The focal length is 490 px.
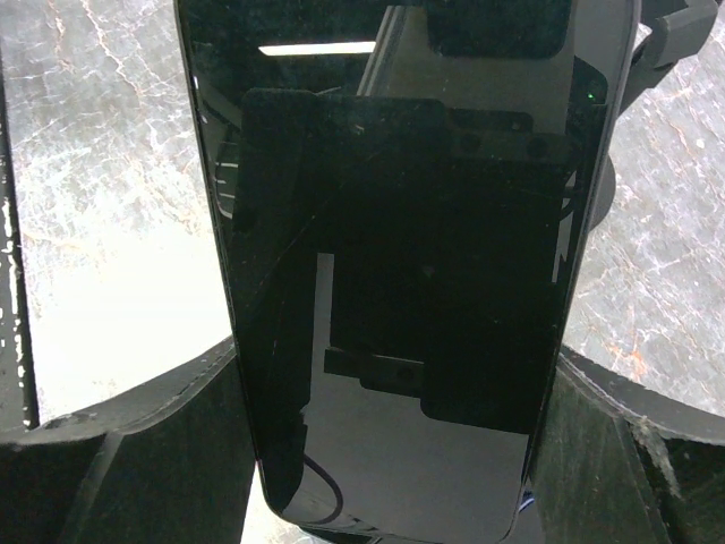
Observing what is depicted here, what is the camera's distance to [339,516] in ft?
0.445

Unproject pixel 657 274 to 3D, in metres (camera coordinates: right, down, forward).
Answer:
(0.239, 0.002, 0.378)

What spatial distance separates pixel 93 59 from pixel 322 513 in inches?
15.74

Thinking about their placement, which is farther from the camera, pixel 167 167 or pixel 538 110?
pixel 167 167

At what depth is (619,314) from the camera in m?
0.365

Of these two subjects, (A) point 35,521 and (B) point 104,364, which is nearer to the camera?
(A) point 35,521

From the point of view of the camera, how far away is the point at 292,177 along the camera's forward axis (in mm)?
89

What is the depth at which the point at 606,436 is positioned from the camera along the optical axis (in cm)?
7.9

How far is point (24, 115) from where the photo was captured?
1.234ft

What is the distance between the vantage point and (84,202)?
35.9cm

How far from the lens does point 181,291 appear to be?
34.5 cm

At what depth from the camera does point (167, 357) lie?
33.2cm

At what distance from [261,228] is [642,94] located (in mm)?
463

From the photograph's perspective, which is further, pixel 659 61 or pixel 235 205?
pixel 659 61

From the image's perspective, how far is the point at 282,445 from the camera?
0.125 m

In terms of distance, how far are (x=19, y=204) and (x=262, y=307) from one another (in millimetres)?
335

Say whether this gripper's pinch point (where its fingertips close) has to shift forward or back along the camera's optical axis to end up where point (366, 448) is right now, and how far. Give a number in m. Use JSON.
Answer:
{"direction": "back", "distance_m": 0.029}

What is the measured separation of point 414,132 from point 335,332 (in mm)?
46

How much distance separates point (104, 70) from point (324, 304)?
0.384m

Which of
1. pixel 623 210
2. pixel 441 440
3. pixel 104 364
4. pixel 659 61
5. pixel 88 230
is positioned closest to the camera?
pixel 441 440

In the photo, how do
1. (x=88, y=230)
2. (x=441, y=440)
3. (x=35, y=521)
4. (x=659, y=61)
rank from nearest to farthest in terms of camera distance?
(x=35, y=521) < (x=441, y=440) < (x=659, y=61) < (x=88, y=230)

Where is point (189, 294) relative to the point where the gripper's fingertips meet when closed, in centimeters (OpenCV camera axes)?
(-12.7, -0.2, 19.6)

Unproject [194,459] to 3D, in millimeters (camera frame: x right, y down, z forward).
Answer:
(-31, 35, 92)

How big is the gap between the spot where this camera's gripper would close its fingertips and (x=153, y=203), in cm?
27.4

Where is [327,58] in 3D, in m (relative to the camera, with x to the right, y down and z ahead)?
(-0.005, -0.033, 0.076)

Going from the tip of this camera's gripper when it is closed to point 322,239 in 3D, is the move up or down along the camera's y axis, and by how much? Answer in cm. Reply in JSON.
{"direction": "up", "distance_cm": 2.3}

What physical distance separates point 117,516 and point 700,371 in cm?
41.4
